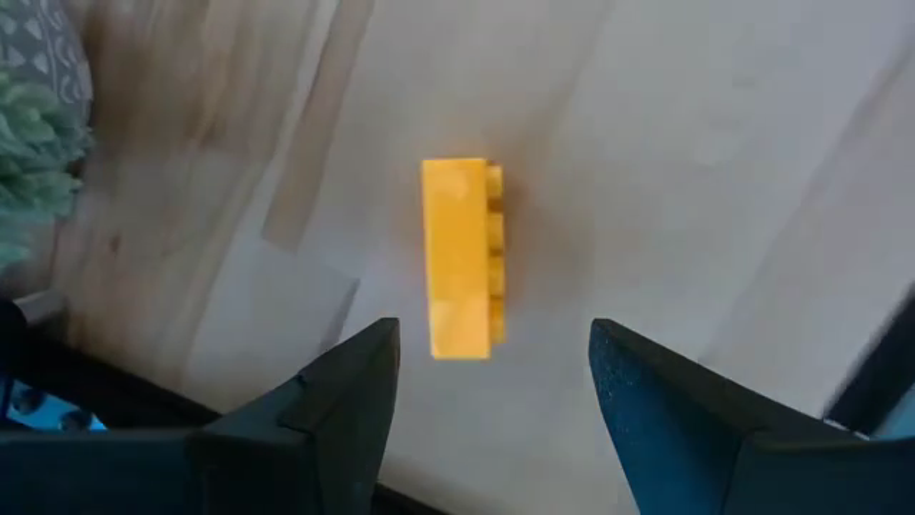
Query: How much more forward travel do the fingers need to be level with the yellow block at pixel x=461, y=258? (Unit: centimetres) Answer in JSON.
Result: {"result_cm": 4.4}
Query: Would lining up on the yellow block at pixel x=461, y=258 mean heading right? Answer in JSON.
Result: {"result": false}
